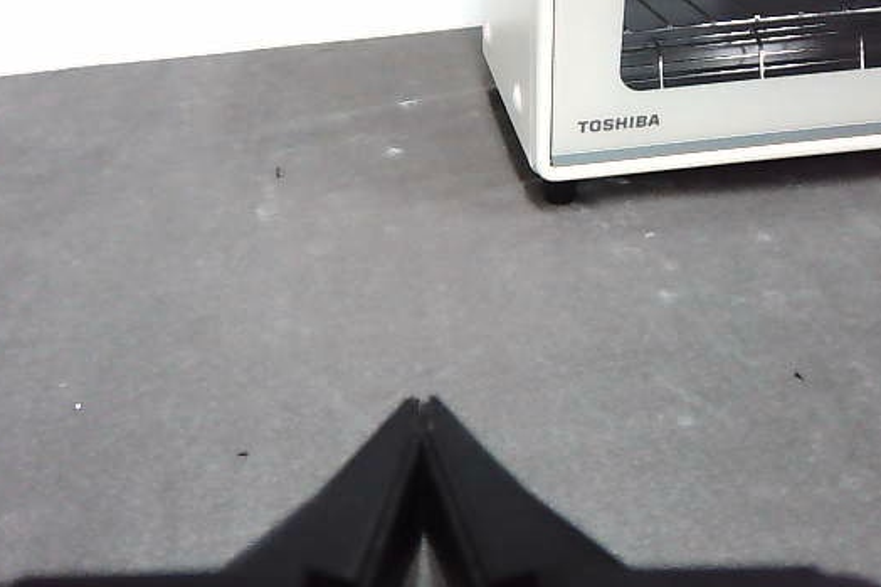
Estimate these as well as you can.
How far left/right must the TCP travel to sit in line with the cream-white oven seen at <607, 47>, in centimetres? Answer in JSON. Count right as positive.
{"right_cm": 9}
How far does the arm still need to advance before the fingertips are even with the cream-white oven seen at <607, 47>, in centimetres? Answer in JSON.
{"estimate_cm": 26}
